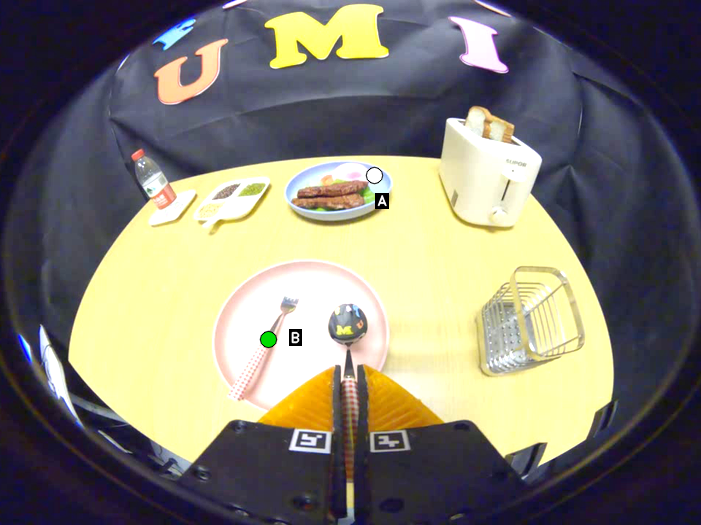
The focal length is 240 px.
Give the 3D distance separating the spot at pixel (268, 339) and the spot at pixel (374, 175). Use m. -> 0.414 m.
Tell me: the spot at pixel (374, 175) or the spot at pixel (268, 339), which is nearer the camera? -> The spot at pixel (268, 339).
